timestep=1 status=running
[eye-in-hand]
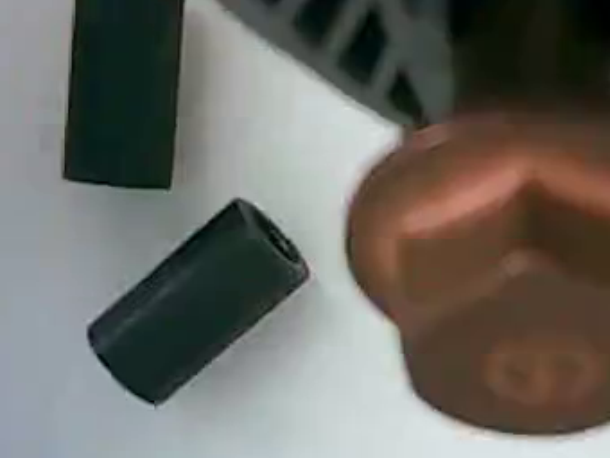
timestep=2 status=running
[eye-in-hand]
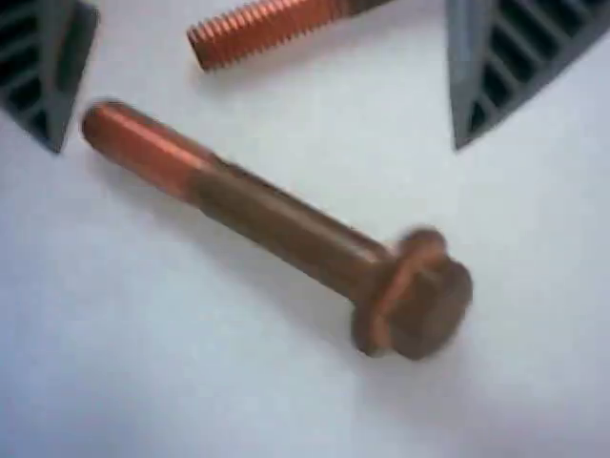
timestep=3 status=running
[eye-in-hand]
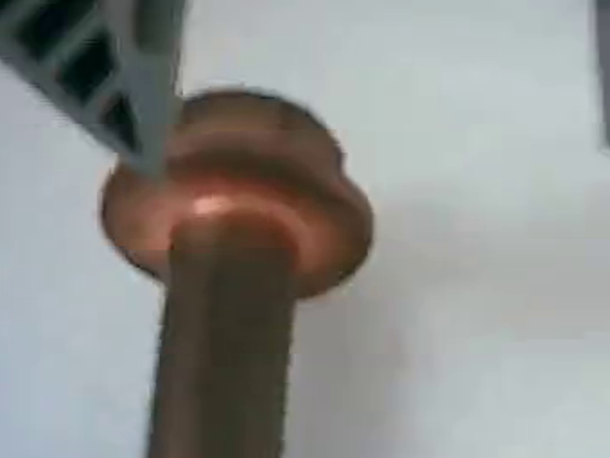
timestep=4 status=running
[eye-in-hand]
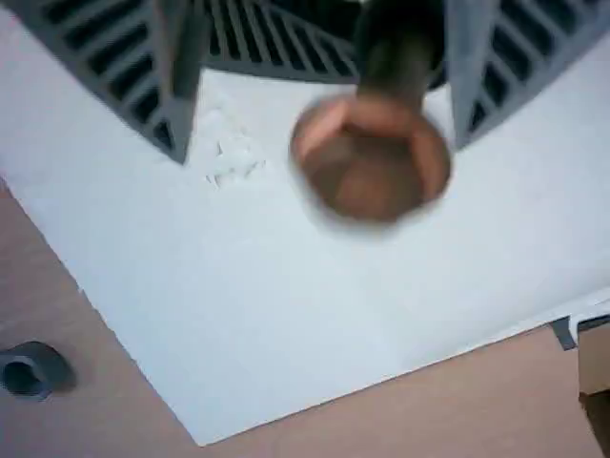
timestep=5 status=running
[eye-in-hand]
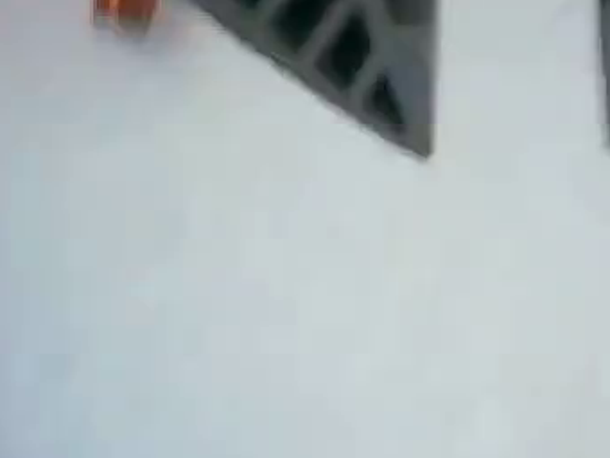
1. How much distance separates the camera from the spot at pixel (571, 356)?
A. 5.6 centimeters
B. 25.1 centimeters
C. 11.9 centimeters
B.
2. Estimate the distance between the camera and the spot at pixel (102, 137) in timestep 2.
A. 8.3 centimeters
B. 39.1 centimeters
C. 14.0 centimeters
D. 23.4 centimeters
C.
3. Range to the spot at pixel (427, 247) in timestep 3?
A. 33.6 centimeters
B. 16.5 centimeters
B.
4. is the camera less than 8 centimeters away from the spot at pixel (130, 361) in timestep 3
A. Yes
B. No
B.
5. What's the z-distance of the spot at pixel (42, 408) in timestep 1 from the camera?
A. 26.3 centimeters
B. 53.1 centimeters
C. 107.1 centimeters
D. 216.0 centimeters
A.
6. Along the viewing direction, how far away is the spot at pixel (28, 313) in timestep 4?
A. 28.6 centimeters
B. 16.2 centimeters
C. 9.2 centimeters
A.
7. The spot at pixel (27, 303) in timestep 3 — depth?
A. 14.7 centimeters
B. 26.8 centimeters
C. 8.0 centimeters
A.
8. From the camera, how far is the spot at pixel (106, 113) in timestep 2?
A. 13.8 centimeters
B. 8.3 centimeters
A.
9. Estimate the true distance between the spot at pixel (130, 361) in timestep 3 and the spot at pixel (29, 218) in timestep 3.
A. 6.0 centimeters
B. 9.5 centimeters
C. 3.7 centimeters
C.
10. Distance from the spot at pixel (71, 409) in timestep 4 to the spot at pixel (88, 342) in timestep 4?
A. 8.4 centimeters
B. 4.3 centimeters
B.
